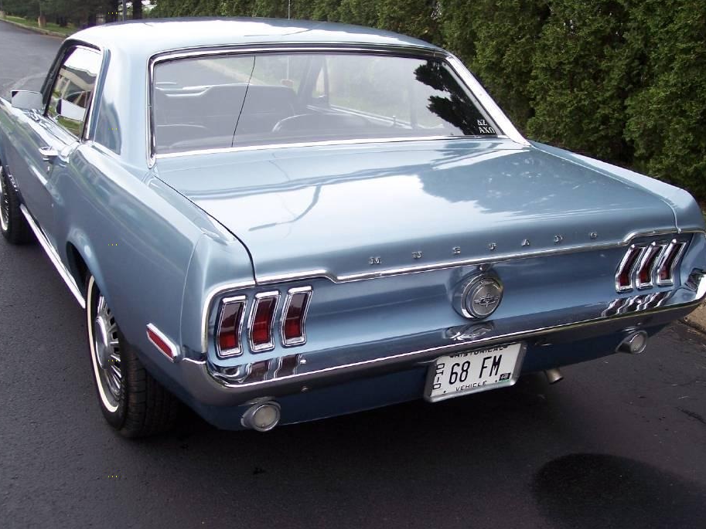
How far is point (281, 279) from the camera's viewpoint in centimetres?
233

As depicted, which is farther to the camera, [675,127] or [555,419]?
[675,127]

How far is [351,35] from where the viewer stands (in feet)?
13.1

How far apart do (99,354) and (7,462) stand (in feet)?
1.81

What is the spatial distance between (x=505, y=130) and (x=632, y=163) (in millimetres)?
4340

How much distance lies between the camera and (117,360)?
10.6ft

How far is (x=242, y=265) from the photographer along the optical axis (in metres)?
2.29

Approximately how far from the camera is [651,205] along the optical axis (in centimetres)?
306

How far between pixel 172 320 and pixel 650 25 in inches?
223

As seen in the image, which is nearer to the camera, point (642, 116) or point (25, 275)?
point (25, 275)

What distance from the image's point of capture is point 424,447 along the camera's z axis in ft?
10.8

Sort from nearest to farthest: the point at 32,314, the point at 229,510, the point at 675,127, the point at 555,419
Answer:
the point at 229,510, the point at 555,419, the point at 32,314, the point at 675,127

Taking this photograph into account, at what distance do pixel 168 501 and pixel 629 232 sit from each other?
76.4 inches

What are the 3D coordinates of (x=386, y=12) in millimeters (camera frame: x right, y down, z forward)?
(463, -3513, 11169)

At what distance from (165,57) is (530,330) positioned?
1.95 m

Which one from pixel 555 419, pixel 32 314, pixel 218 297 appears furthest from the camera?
pixel 32 314

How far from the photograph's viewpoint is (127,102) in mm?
3313

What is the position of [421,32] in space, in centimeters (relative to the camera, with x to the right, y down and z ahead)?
(93, -317, 1095)

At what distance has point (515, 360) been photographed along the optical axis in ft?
9.41

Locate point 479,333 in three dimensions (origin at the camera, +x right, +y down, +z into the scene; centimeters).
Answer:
(42, 23, 268)

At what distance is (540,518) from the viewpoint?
283 centimetres

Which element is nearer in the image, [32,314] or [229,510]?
[229,510]

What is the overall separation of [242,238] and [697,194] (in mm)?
5613
